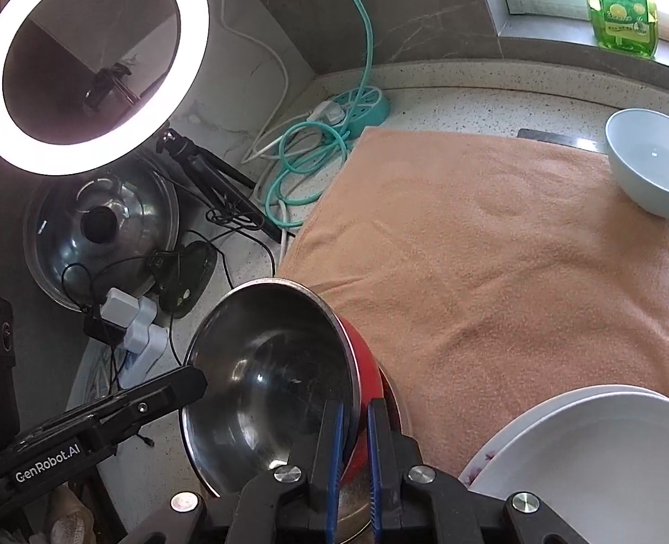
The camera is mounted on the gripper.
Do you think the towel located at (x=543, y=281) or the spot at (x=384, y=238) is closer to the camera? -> the towel located at (x=543, y=281)
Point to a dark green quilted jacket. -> not in the image
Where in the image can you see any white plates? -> (x=608, y=482)
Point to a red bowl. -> (x=271, y=384)
